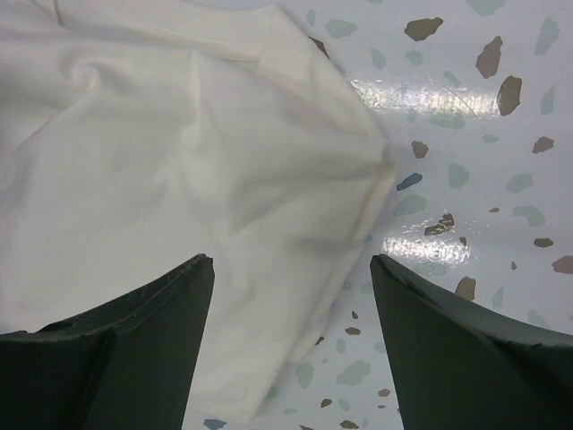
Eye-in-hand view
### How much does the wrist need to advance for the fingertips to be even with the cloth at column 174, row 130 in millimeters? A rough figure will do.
It's 108 millimeters.

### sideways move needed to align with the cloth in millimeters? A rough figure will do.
It's 76 millimeters to the left.

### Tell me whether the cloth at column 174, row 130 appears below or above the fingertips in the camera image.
In the camera image, the cloth at column 174, row 130 is above the fingertips.

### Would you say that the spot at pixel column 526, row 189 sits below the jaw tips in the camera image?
No.

